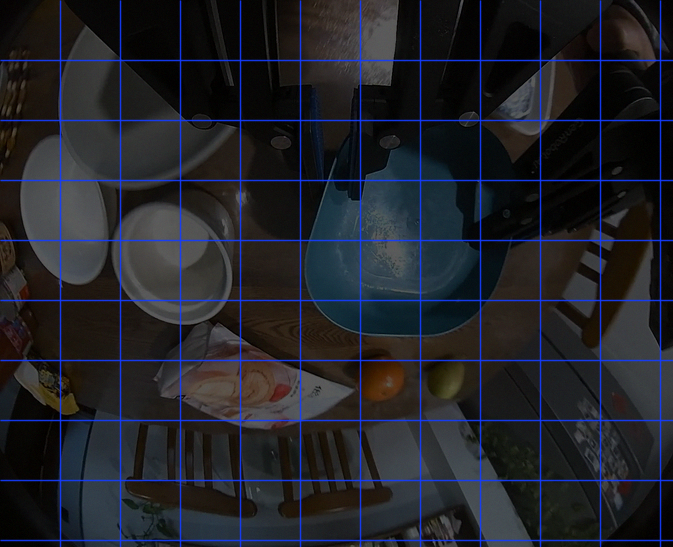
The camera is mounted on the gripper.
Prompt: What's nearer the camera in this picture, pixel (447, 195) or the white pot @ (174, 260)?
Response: pixel (447, 195)

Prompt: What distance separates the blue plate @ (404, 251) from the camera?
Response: about 6.1 inches

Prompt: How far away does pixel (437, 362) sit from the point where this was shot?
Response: about 14.3 inches

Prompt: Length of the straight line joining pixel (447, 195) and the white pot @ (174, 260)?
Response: about 8.0 inches

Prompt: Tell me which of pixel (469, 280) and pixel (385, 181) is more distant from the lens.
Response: pixel (469, 280)

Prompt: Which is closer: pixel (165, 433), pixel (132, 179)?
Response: pixel (132, 179)

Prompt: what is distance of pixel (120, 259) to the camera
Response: about 4.8 inches

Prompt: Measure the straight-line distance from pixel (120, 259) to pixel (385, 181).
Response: about 6.7 inches

